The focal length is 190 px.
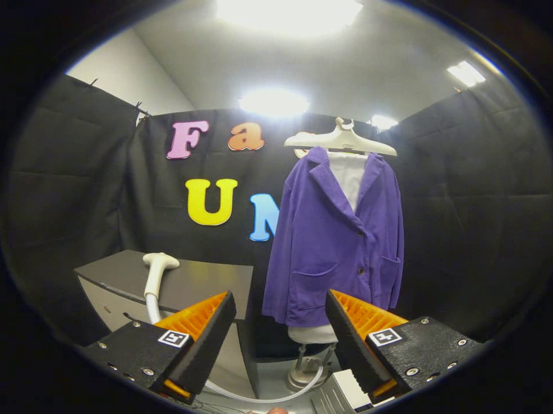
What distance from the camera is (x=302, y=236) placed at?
490 mm

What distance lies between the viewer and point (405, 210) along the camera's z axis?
0.900 metres

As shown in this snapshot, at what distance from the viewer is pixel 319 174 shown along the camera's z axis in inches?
19.10

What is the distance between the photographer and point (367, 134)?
117.8 cm

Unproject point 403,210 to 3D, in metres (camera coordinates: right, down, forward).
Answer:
(0.733, 0.017, 0.916)

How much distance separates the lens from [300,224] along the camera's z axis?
492mm

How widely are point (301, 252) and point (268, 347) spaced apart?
0.888 m

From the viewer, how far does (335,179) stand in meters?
0.498

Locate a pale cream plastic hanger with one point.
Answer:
(341,140)

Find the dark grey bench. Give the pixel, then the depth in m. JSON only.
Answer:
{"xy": [193, 282], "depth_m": 0.441}

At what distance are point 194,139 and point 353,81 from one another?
214.0 centimetres

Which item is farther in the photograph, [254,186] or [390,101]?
[390,101]

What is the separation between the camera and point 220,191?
1.078 meters

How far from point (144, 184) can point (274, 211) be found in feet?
2.744

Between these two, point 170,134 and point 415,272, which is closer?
point 415,272

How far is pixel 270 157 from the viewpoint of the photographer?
112.4 centimetres

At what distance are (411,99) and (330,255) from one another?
2.962 m

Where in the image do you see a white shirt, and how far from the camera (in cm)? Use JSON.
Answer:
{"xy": [348, 175], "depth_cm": 51.7}

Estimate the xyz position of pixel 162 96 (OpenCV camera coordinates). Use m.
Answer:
(-1.306, -1.474, 1.485)
